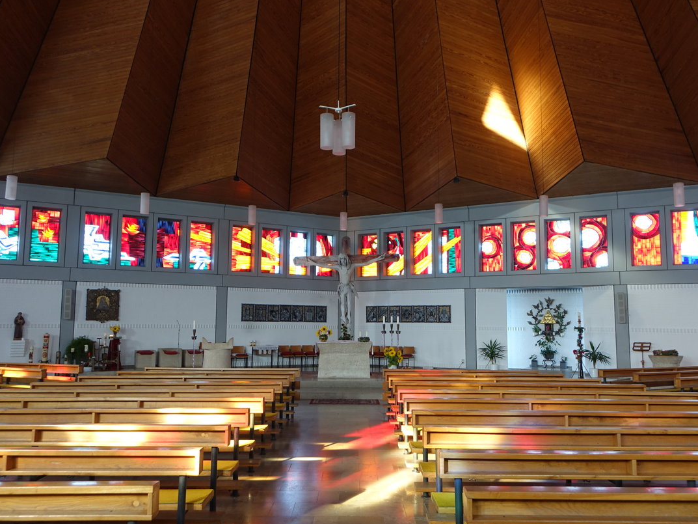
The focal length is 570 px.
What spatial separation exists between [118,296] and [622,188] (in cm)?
1366

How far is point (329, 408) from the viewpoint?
9.88m

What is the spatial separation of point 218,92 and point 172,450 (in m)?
12.1

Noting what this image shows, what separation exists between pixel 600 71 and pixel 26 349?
1505 cm

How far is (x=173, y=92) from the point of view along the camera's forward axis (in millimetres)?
14176

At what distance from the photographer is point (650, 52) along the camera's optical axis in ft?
40.2

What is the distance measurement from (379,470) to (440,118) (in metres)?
10.5

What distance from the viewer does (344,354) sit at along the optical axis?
13.2 metres

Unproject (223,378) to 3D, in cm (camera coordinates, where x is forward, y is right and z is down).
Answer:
(802, -175, 163)

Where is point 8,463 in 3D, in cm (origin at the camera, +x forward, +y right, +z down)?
(280, -165, 98)

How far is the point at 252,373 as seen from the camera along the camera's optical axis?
28.7 ft

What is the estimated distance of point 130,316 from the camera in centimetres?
1575

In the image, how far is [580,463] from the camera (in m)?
2.93

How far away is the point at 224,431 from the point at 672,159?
12895mm

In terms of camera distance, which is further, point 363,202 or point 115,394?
point 363,202

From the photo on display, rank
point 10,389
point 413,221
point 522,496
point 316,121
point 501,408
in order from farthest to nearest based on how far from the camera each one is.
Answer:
point 413,221, point 316,121, point 10,389, point 501,408, point 522,496

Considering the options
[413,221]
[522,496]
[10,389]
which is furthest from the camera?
[413,221]

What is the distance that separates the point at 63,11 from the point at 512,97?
34.9 ft

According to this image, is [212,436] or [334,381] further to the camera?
[334,381]

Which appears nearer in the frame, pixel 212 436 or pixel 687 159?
pixel 212 436

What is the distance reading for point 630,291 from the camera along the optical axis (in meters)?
14.8

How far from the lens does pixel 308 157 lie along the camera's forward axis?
51.8ft

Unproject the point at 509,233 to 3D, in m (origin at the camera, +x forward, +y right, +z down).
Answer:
(16.61, 4.68, -0.83)
